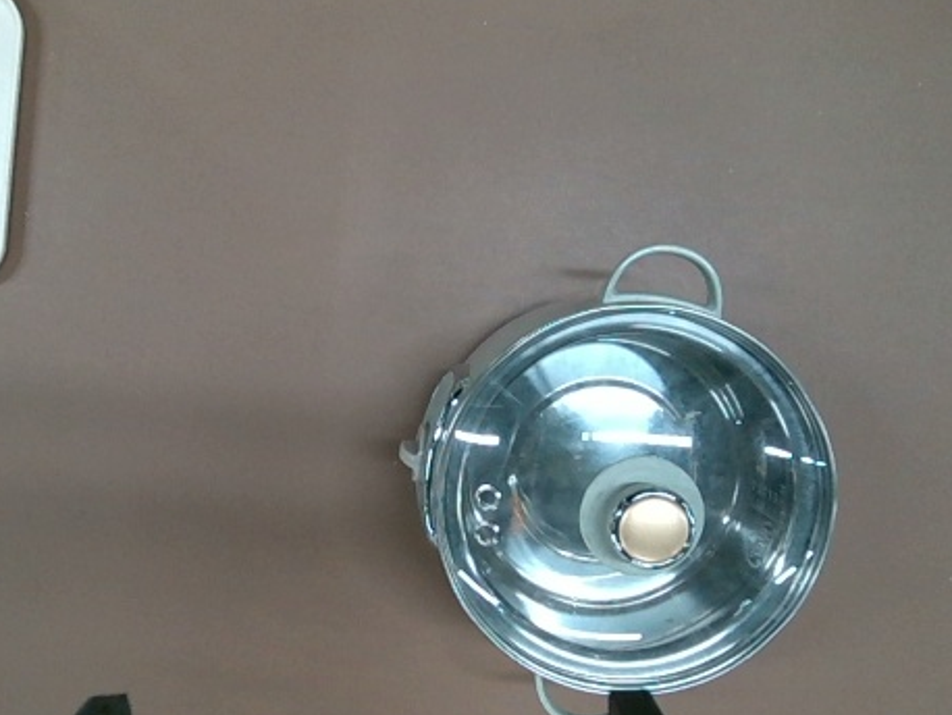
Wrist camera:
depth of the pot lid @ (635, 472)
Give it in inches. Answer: Close to 18 in.
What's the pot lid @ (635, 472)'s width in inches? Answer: Just about 9 in.
